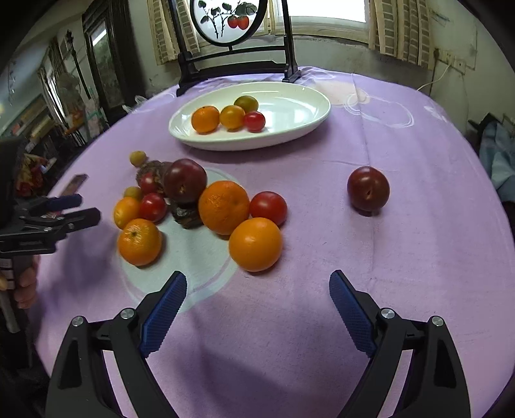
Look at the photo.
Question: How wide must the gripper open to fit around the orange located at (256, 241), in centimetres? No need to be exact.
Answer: 4

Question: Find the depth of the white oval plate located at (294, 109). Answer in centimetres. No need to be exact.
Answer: 30

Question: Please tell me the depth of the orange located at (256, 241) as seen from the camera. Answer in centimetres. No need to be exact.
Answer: 13

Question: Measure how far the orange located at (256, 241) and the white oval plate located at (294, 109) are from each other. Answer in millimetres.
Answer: 269

